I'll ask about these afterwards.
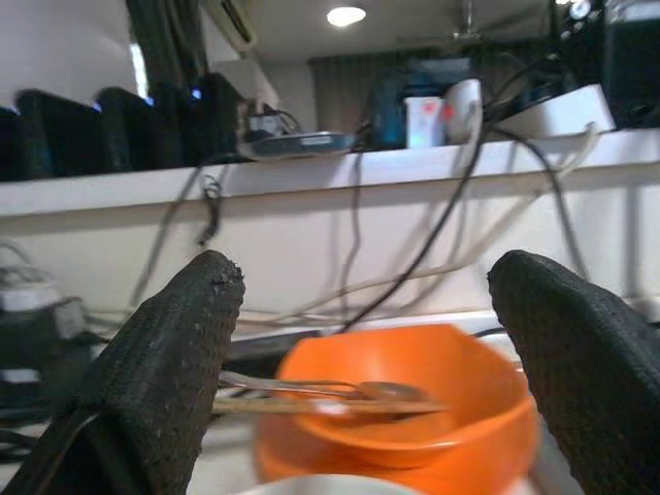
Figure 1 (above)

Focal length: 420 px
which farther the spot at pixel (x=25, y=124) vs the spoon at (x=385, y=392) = spot at pixel (x=25, y=124)
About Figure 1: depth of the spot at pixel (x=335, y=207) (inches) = 19.0
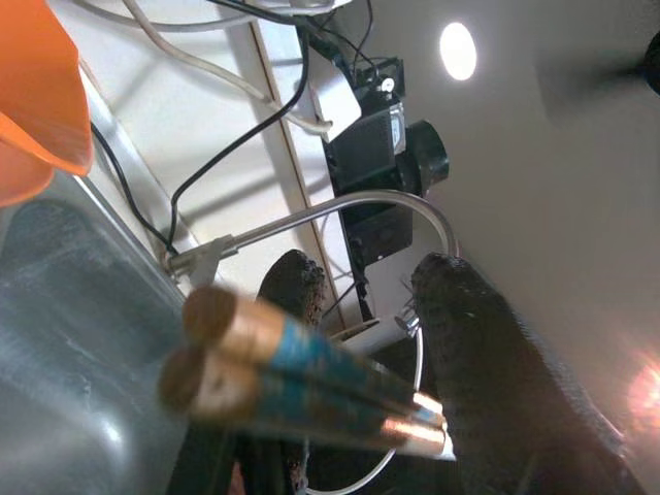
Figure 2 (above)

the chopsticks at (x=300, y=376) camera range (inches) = 2.8
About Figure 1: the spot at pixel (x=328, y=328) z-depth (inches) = 18.9
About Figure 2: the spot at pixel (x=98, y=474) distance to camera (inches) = 19.9
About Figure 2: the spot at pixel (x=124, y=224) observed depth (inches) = 16.6
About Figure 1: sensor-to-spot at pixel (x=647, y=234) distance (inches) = 19.3
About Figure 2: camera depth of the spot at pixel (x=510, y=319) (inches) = 2.9
